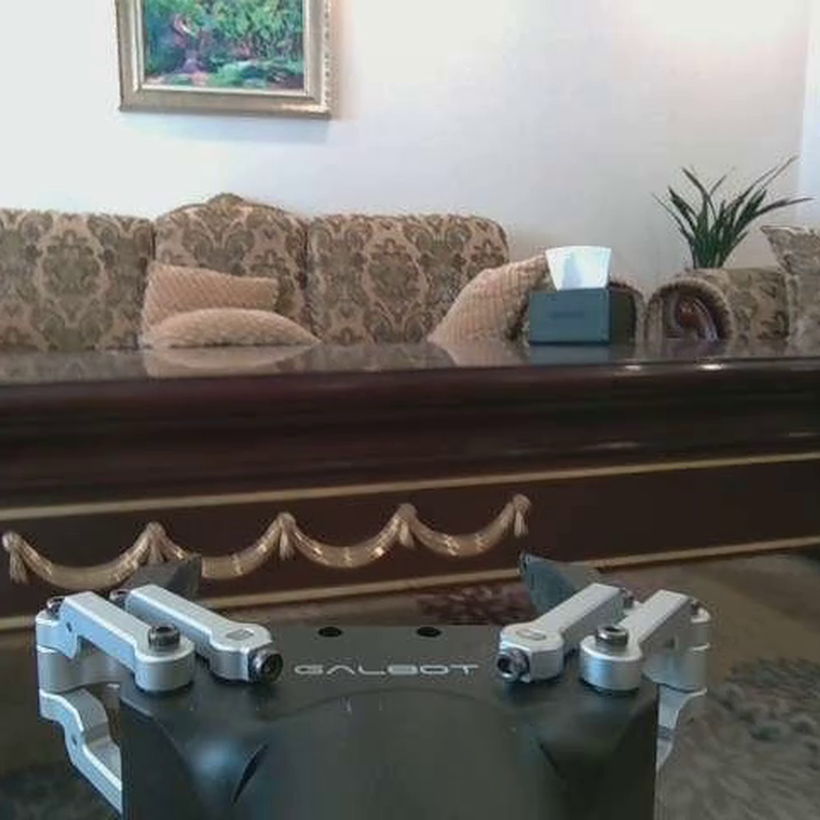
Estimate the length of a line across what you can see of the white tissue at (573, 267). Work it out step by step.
Physical size: about 8.8 cm
Edges: (551, 268), (609, 266)
Size in the image = sqrt((609 - 551)^2 + (268 - 266)^2) = 58 px
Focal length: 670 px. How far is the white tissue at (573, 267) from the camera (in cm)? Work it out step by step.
Depth = focal length * physical size / size in the image = 670 * 8.8 / 58 = 101.7 cm
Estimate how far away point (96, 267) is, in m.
2.250
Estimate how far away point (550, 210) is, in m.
2.856
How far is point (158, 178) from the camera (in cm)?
255.5
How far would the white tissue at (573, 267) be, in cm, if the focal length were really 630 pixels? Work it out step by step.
Depth = focal length * physical size / size in the image = 630 * 8.8 / 58 = 95.6 cm
